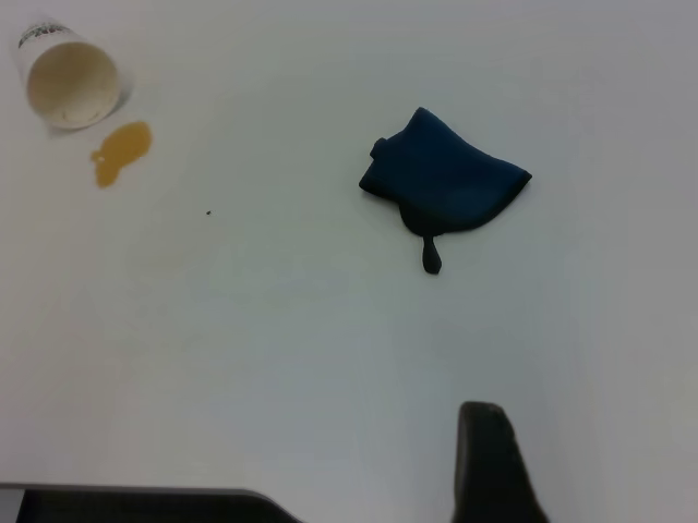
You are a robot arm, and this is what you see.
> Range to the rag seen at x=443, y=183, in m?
About 0.583 m.
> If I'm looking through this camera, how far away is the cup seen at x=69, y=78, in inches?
The cup seen at x=69, y=78 sits about 25.2 in away.
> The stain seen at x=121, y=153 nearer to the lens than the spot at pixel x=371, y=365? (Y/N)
N
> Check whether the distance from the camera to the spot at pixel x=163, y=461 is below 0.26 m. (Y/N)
N
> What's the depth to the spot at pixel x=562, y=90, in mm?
Close to 648 mm.
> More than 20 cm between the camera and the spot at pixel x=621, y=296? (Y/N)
Y
